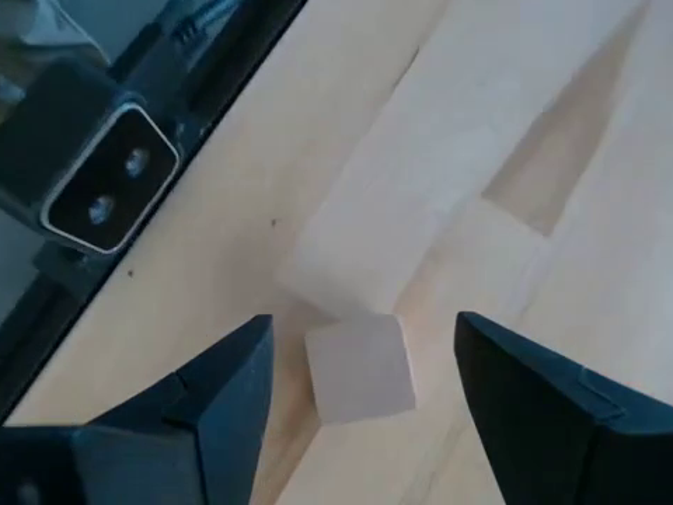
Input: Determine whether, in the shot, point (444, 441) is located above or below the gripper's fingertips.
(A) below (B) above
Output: A
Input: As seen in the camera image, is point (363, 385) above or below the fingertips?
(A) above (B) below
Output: B
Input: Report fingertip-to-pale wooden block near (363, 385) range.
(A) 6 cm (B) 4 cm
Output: B
